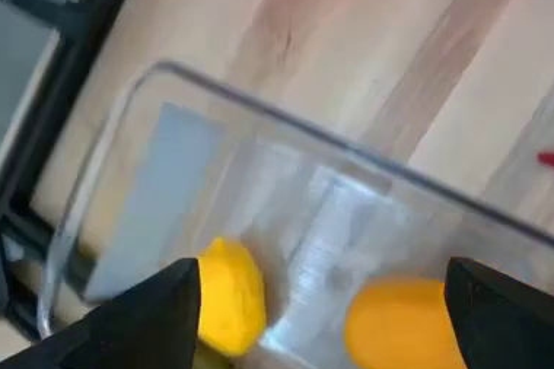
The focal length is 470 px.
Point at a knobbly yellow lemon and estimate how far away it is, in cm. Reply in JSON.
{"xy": [232, 320], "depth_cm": 26.8}
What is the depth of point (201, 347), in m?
0.31
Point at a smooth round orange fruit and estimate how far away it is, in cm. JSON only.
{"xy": [400, 339], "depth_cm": 22.9}
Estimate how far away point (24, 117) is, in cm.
33.9
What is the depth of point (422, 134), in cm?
27.5
